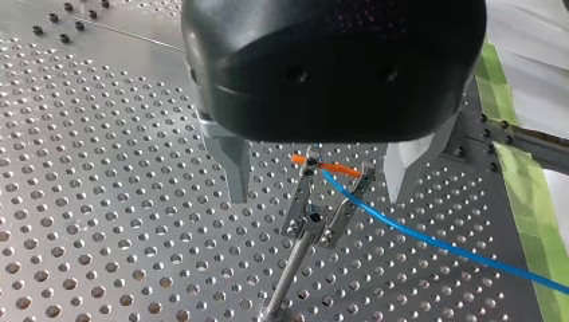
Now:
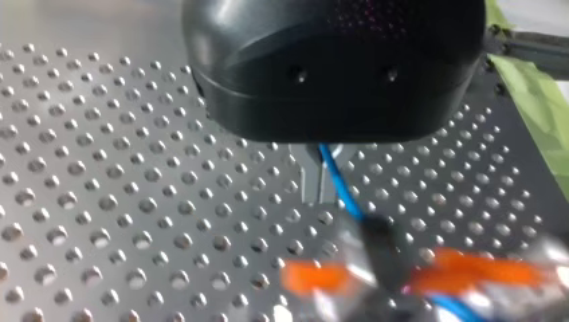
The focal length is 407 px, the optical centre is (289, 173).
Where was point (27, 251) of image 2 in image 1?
[164, 197]
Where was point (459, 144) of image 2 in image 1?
[448, 197]
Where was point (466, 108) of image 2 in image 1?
[461, 174]
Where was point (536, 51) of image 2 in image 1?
[539, 146]
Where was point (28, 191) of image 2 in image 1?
[169, 166]
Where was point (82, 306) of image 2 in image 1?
[188, 231]
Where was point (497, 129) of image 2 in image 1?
[482, 193]
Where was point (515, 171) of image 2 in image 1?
[487, 223]
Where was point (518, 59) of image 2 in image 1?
[518, 149]
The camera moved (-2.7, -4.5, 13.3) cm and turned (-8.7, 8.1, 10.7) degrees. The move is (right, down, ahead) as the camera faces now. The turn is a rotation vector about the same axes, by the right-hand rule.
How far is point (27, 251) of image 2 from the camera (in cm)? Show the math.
Match in image 1: (164, 197)
Lens distortion: small
Corrected for the turn = (164, 197) rotated by (8.7, -8.1, -10.7) degrees = (100, 165)
Parallax in y = 165 − 251 = -86 px
Pixels from centre = 165 − 173 = -8 px
Depth = (focal length × move down − pixels from centre × move ahead) ÷ parallax = (407 × (-4.5) − (-8) × 13.3) ÷ (-86) = (-1831.5 − (-106.4)) ÷ (-86) = -1725.1 ÷ (-86) = 20.1 cm
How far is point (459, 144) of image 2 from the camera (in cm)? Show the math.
Match in image 1: (448, 197)
Lens distortion: small
Corrected for the turn = (448, 197) rotated by (8.7, -8.1, -10.7) degrees = (382, 112)
Parallax in x = 382 − 459 = -77 px
Pixels from centre = 382 − 289 = 93 px
Depth = (focal length × move right − pixels from centre × move ahead) ÷ parallax = (407 × (-2.7) − 93 × 13.3) ÷ (-77) = (-1098.9 − 1236.9) ÷ (-77) = -2335.8 ÷ (-77) = 30.3 cm
